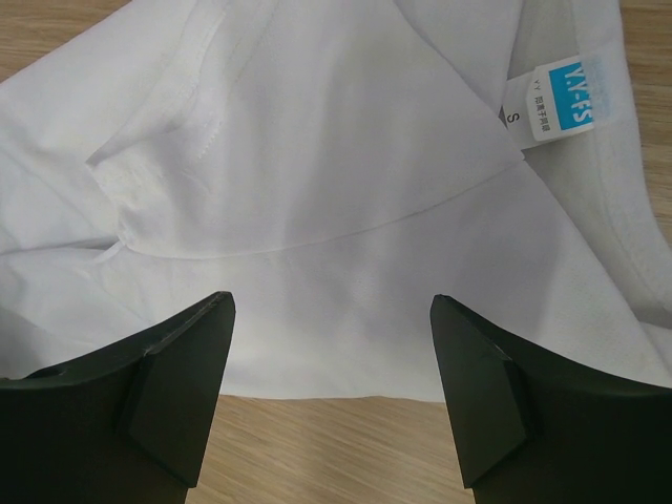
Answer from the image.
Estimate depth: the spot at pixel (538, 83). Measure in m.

0.142

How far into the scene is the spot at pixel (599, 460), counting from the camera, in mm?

58

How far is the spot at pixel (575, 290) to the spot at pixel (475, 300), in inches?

1.5

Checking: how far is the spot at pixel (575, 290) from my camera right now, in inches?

6.2

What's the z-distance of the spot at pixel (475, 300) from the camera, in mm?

174

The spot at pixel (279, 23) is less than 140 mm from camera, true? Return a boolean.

false

